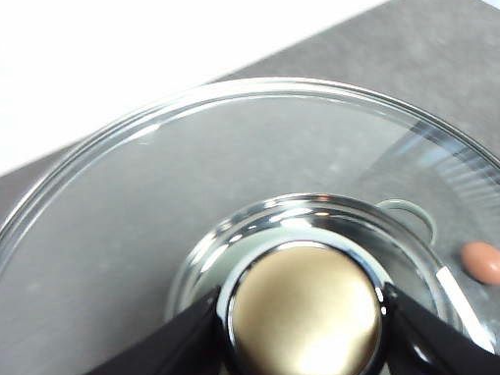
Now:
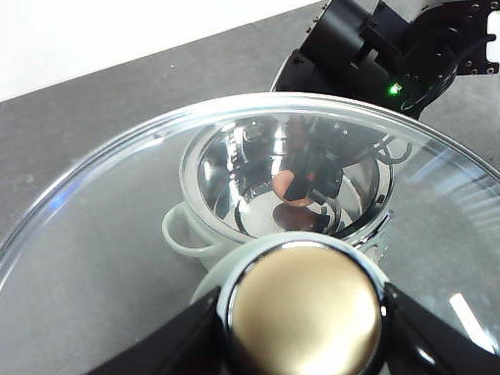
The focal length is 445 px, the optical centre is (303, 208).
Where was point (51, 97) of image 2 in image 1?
out of view
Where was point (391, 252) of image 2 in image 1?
out of view
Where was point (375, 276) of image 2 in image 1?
moved
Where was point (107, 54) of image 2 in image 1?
[62, 137]
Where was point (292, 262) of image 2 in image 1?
moved
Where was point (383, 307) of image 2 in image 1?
on the gripper
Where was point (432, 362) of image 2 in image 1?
on the gripper
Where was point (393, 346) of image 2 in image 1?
on the gripper
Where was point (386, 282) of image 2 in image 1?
on the gripper
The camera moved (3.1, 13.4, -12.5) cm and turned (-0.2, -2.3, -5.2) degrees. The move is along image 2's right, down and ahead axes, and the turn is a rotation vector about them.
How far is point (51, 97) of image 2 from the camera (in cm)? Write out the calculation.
In image 1: out of view, so can't triangulate
Depth: about 74.0 cm
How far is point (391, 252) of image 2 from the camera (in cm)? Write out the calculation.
In image 1: out of view, so can't triangulate
Depth: about 57.5 cm
